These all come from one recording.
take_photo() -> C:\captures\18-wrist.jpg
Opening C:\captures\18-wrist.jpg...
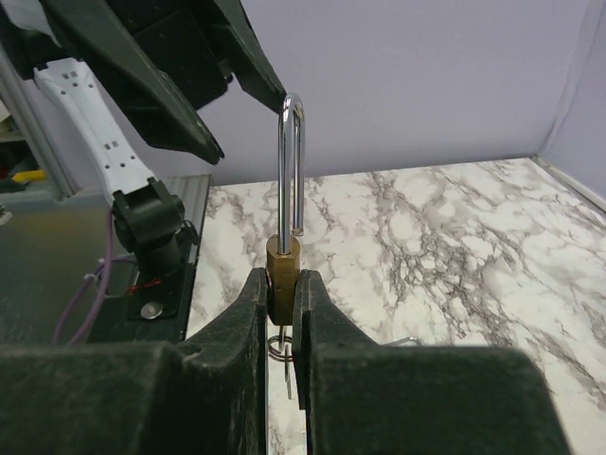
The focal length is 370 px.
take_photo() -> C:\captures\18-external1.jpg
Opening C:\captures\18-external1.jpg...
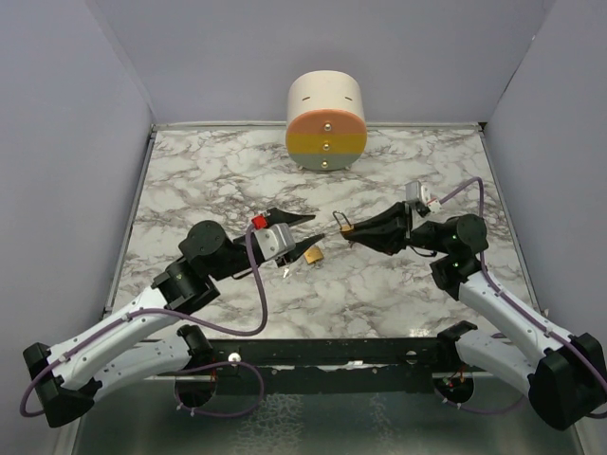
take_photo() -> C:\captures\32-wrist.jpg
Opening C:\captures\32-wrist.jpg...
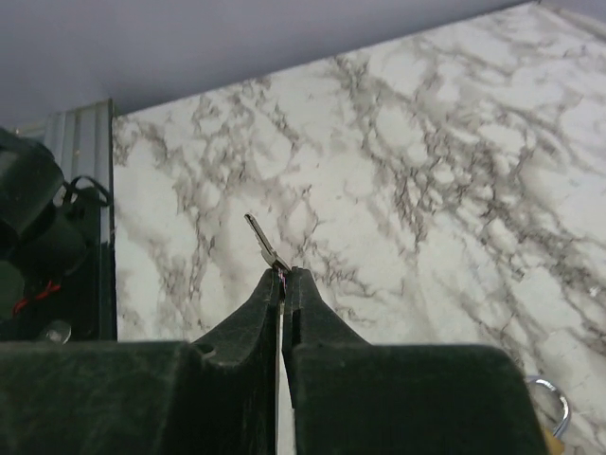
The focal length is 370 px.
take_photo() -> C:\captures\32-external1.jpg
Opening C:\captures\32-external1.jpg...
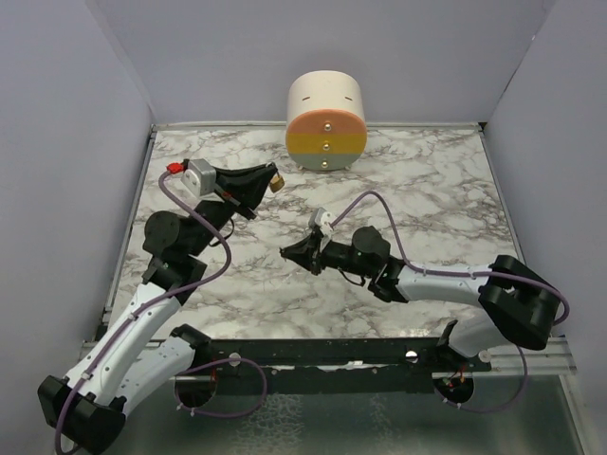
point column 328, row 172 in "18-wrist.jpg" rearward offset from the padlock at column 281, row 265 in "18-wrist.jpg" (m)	0.706
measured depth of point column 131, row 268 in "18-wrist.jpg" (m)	0.589
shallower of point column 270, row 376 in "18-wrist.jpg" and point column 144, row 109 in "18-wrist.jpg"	point column 144, row 109 in "18-wrist.jpg"
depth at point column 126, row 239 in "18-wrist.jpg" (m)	0.496
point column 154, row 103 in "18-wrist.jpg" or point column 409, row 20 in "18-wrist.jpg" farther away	point column 409, row 20 in "18-wrist.jpg"
